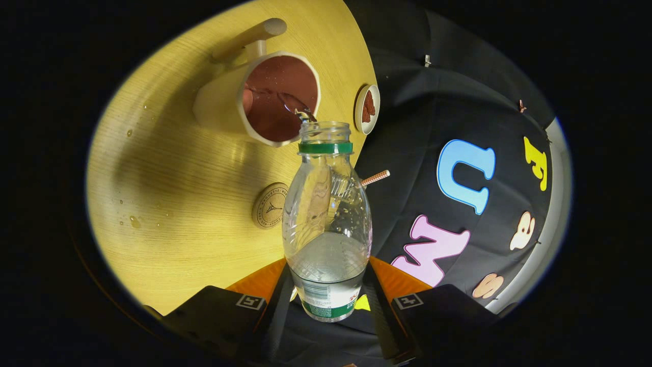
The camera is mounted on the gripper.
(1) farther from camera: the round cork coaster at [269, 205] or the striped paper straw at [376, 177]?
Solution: The striped paper straw.
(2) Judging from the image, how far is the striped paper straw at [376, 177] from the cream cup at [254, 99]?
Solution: 28.4 cm.
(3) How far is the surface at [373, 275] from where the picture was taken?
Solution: 10.3 cm.
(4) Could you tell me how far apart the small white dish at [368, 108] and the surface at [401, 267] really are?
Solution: 71.5 cm.
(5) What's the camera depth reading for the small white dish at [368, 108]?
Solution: 50.5 cm.
